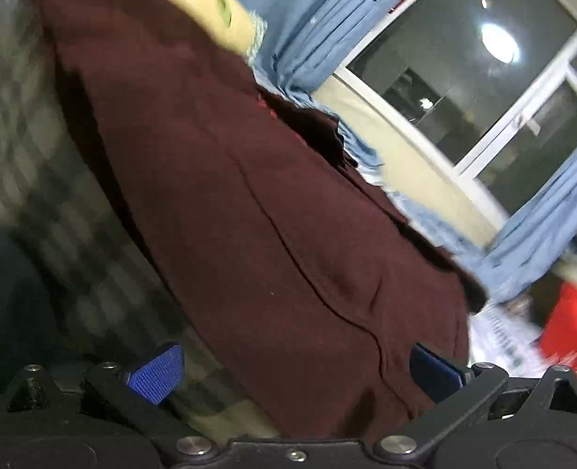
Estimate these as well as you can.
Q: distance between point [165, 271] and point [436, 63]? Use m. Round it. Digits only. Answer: 1.90
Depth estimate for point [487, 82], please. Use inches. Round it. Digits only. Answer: 60
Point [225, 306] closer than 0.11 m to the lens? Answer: no
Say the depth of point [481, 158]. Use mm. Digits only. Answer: 1556
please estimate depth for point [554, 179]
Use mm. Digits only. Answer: 1243
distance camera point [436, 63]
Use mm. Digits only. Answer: 1576
